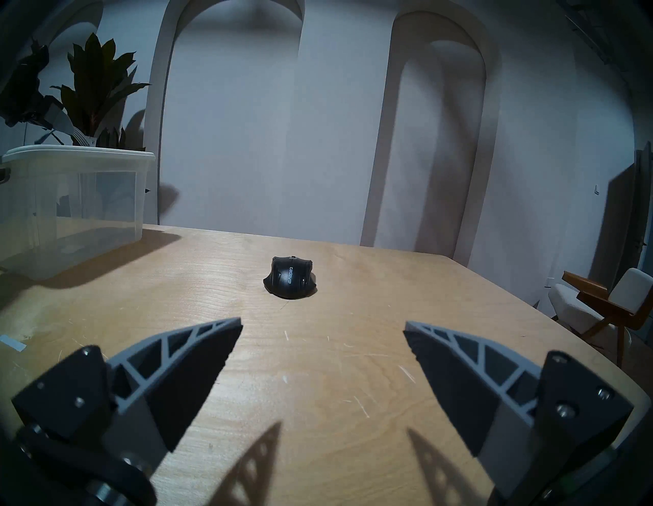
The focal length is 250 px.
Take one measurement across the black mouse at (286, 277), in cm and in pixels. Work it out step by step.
True size ~ 6.8 cm
Opposite edges: (264, 278), (311, 276)
Apparent size = sqrt((311 - 264)**2 + (278 - 276)**2) = 47 px
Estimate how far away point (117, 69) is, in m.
0.896
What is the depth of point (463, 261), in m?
1.720
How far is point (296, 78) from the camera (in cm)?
124.6
